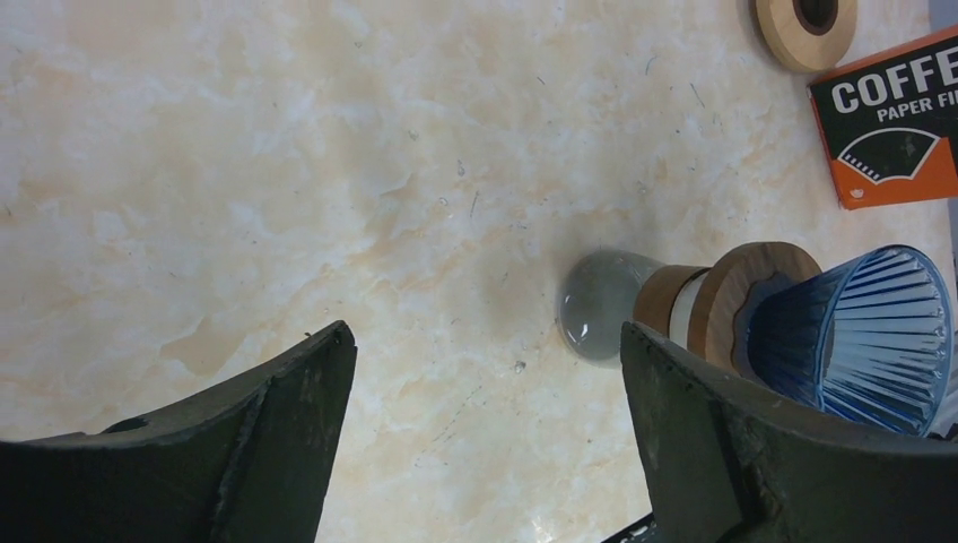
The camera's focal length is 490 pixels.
Does the filter at 850,333 lie on the left-hand or right-hand side of the gripper?
(a) right (b) left

(a) right

What's the remaining forward stroke to the filter at 850,333?
(a) 5.6 cm (b) 3.2 cm

(a) 5.6 cm

